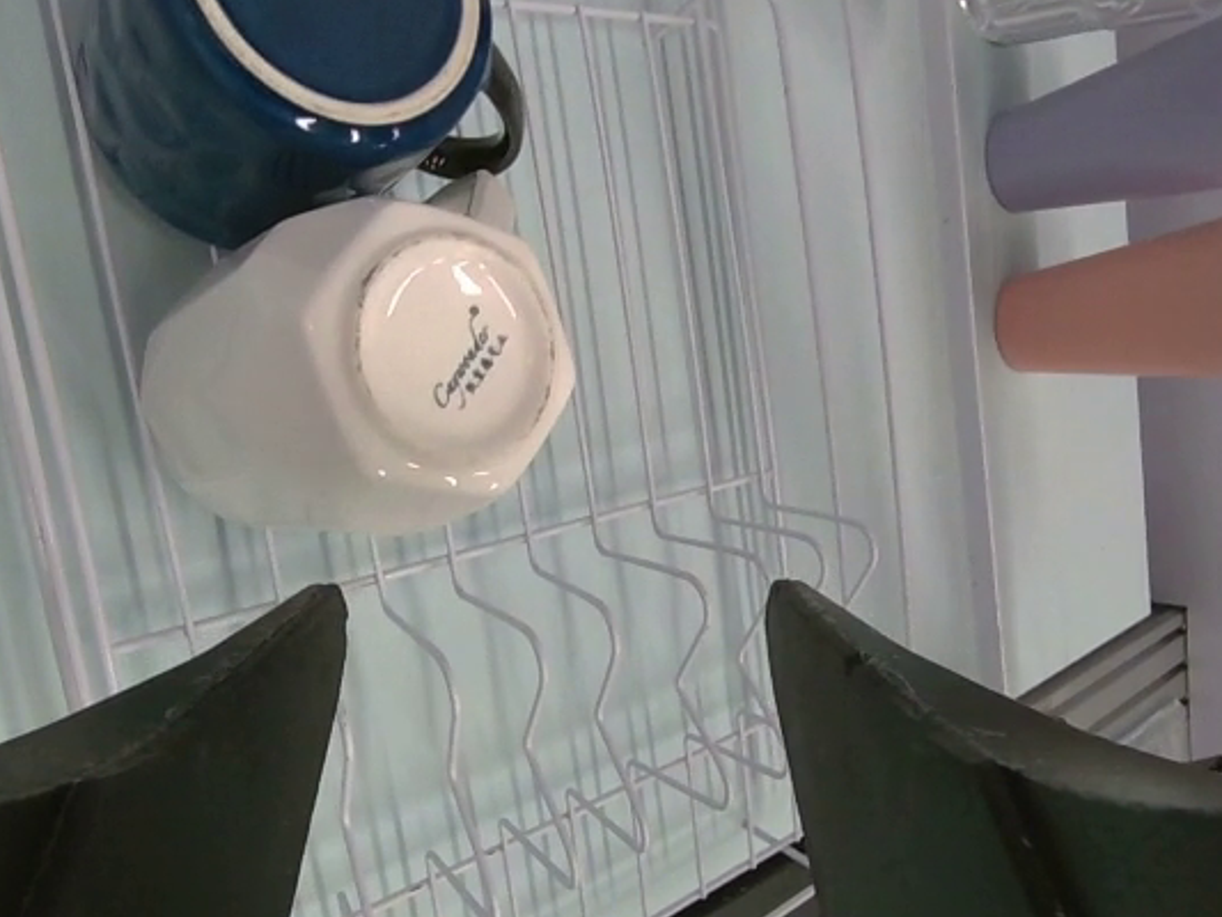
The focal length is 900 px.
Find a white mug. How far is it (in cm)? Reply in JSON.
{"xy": [363, 363], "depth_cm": 17.0}
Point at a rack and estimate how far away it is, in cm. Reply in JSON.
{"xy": [695, 283], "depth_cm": 39.9}
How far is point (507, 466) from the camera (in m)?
0.19
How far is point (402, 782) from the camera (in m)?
0.32
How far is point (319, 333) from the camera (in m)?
0.17
